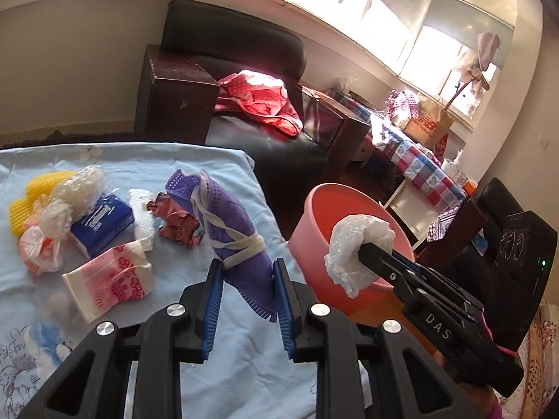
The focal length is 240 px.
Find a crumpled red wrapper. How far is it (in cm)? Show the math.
Location: (178, 223)
Opposite edges: (148, 201), (198, 244)
Size in pixels = √((198 − 148)² + (244 − 201)²) = 66 px
Physical size ≈ 7.5 cm
Depth = focal length × physical size ÷ size in pixels = 240 × 7.5 ÷ 66 = 27.3 cm
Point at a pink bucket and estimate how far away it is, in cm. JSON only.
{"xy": [328, 207], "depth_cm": 43.4}
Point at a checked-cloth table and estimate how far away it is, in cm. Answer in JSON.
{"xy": [420, 165], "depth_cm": 117.3}
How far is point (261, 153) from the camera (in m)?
0.80
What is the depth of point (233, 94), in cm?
87.2
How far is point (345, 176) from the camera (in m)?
1.72
